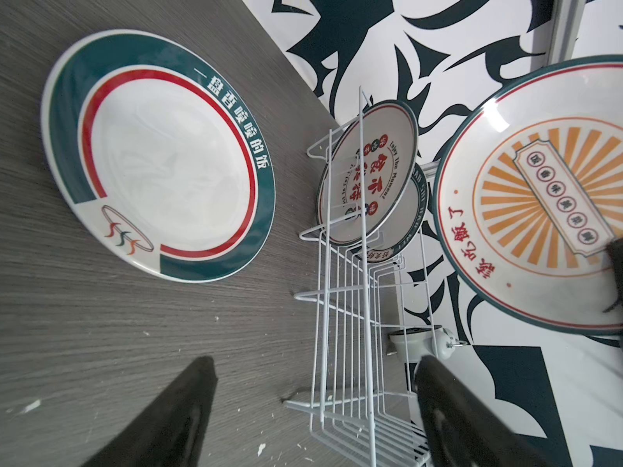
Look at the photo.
depth of the surface at (39, 425): 0.143 m.
dist the surface at (518, 110) to the surface at (56, 276): 0.371 m.
distance camera to the surface at (430, 277): 0.753 m.
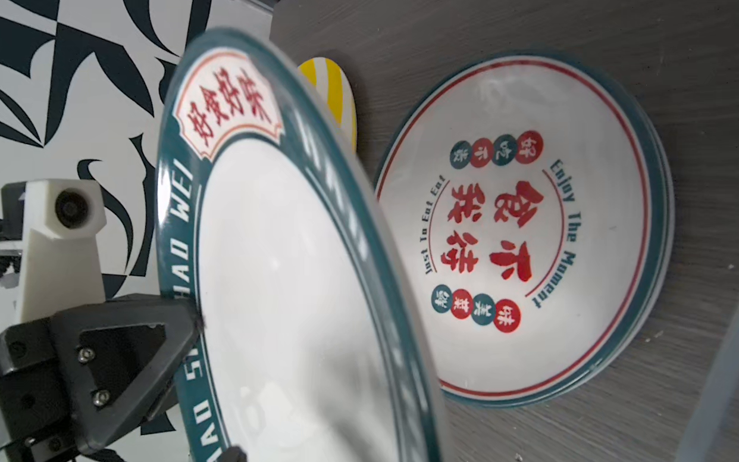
depth of the surface at (121, 198): 0.604 m.
dist the surface at (257, 179) to the surface at (296, 86): 0.052 m.
distance camera to the surface at (257, 179): 0.120 m.
